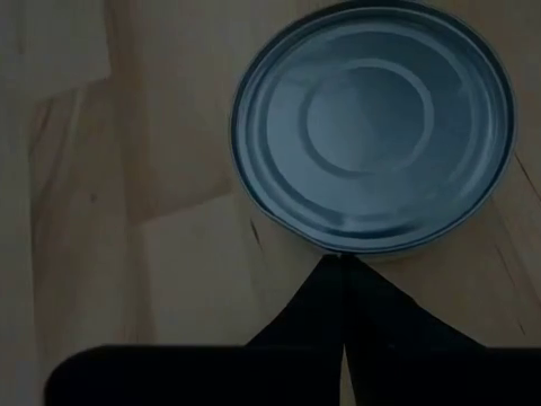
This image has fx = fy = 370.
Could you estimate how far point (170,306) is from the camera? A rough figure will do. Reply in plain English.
The camera is 14 cm from point (170,306).
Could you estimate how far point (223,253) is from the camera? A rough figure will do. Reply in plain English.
The camera is 14 cm from point (223,253).
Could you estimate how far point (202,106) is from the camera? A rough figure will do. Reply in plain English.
The camera is 17 cm from point (202,106).
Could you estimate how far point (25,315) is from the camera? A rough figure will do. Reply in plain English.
The camera is 16 cm from point (25,315).
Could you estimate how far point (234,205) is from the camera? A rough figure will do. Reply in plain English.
The camera is 15 cm from point (234,205).
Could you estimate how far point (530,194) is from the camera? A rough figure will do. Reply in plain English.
The camera is 12 cm from point (530,194).
